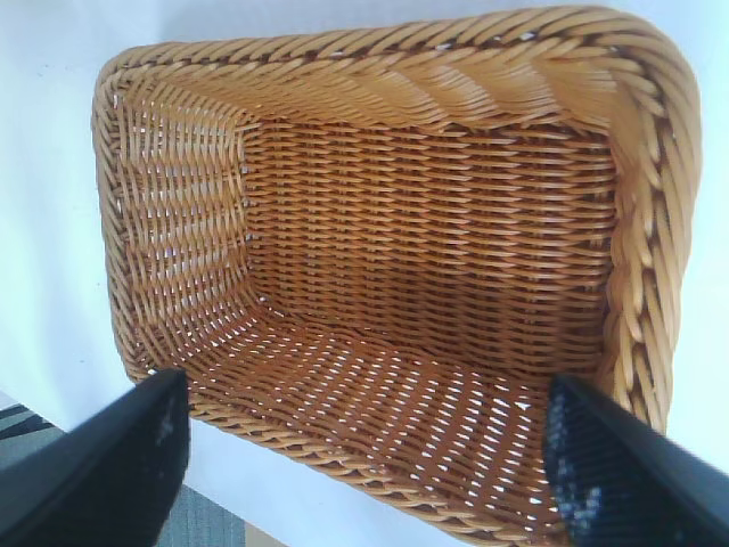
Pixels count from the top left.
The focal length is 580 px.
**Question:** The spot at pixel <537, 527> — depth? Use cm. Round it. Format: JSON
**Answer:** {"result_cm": 20}

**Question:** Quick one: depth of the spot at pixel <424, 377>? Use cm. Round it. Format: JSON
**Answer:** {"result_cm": 29}

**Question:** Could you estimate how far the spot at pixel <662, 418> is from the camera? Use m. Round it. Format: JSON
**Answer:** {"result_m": 0.17}

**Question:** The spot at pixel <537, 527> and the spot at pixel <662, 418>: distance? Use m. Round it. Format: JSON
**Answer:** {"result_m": 0.06}

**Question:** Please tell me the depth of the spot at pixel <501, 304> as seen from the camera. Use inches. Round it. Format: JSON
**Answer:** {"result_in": 11}

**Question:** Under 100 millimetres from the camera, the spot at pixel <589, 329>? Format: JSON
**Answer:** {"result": false}

